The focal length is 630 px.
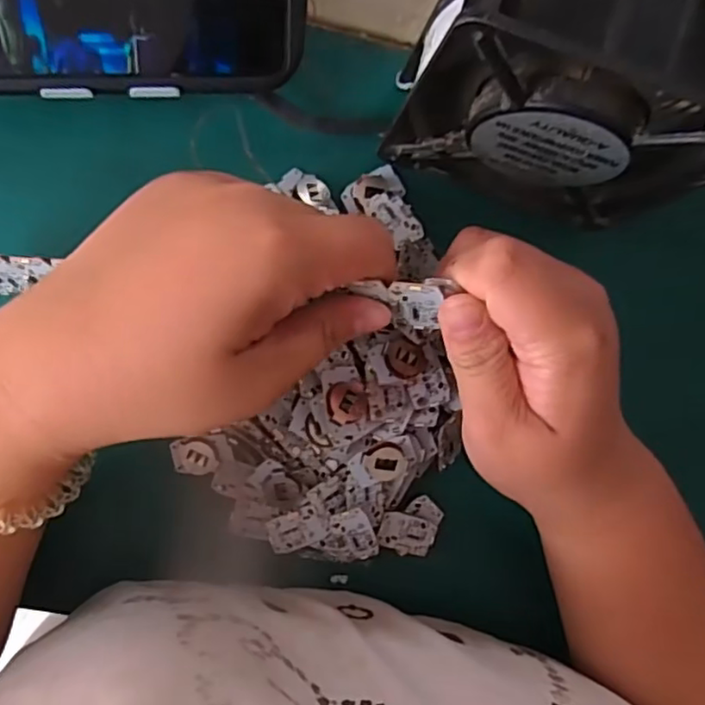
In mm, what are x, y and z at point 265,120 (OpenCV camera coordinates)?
(-43, -108, 312)

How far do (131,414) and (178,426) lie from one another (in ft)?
0.048

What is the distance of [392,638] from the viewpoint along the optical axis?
9.89 inches

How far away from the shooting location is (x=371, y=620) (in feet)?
0.869

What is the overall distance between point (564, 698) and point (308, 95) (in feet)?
0.944

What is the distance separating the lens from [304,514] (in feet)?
0.956

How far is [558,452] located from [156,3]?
0.237 meters

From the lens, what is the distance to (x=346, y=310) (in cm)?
21.3

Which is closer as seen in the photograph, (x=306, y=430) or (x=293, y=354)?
(x=293, y=354)

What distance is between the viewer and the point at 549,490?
23.4 cm

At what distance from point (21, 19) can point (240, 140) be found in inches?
3.96

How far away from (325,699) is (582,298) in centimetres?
16.7

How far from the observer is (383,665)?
0.236 meters

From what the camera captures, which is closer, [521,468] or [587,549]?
[521,468]

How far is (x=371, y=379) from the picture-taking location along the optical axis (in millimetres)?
278

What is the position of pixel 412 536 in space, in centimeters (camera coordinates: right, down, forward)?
(2.8, 9.1, 30.1)

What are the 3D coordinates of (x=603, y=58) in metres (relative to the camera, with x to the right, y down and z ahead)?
(0.076, -0.089, 0.215)

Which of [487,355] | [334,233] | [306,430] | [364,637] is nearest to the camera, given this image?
[334,233]

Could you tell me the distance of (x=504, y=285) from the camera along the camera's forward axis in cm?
19.7

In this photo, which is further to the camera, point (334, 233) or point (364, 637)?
point (364, 637)

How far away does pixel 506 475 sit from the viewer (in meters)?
0.231

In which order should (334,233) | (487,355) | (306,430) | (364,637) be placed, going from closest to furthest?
1. (334,233)
2. (487,355)
3. (364,637)
4. (306,430)

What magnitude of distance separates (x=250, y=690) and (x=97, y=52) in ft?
0.848
